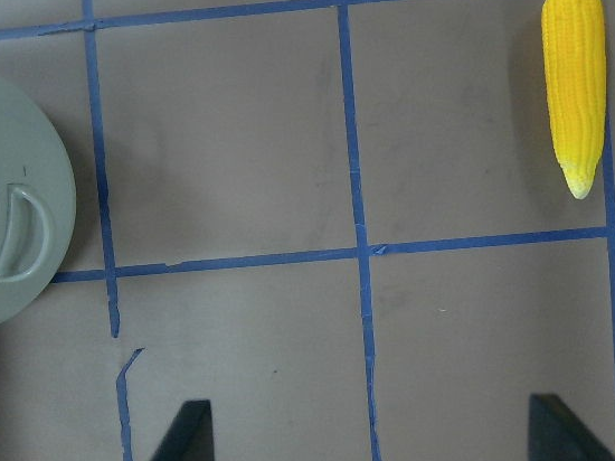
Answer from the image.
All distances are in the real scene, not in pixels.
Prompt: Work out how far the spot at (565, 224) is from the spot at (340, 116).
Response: Estimated: 23.6 cm.

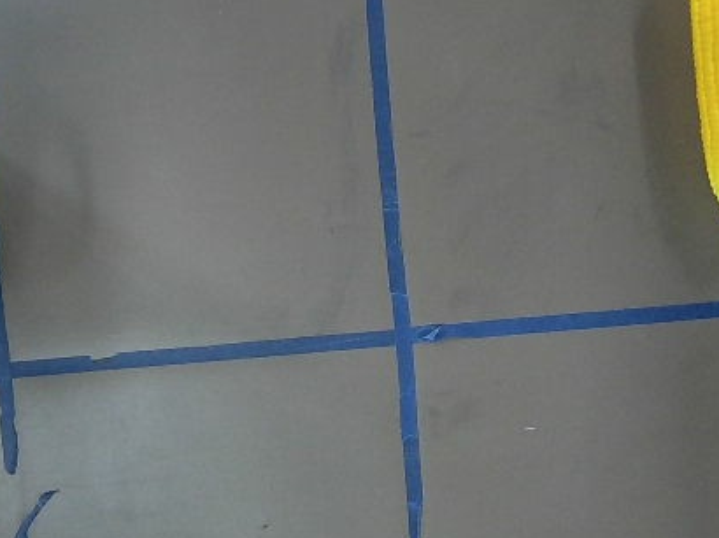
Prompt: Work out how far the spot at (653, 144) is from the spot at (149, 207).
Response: Estimated: 30.2 cm.

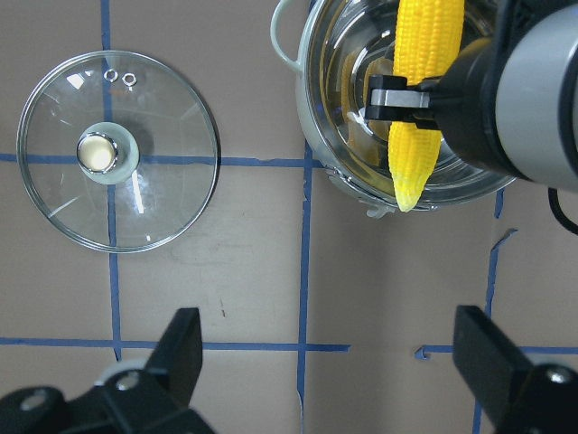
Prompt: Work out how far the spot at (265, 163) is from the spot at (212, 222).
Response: Estimated: 9.8 cm.

